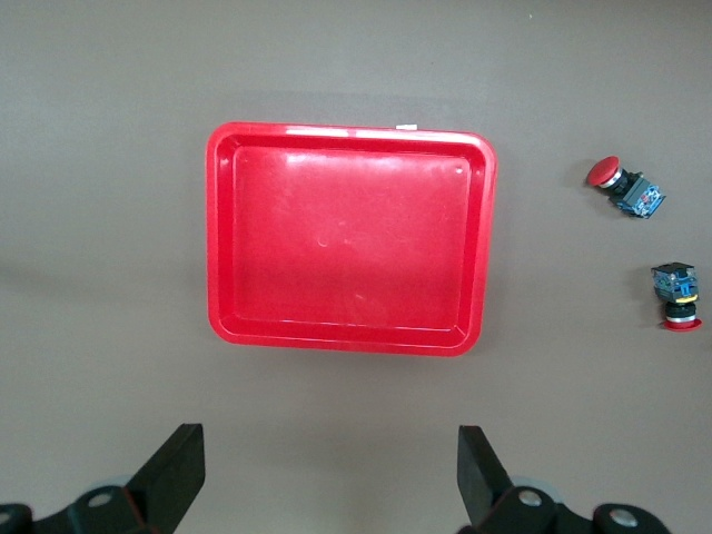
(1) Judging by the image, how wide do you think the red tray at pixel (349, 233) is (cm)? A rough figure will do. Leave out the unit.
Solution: 33
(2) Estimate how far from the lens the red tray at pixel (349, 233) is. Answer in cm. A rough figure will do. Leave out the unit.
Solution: 54
